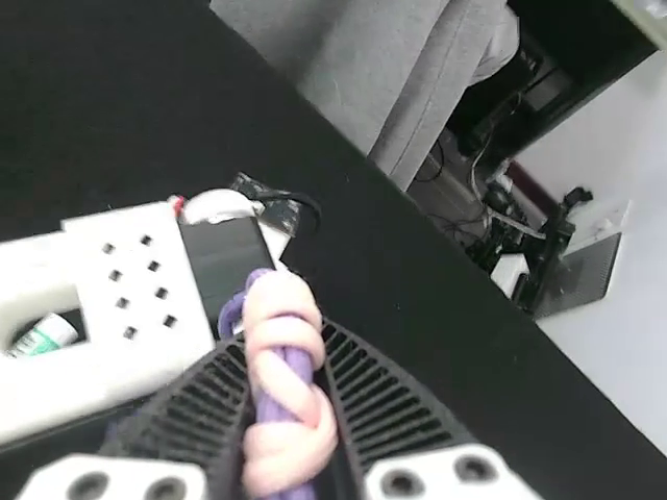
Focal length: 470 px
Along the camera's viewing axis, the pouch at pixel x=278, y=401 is 9.1cm out.
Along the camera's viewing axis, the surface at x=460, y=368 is 41.6cm out.
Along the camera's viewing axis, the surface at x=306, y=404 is 9.1cm out.
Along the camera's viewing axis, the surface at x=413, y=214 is 46.8cm out.
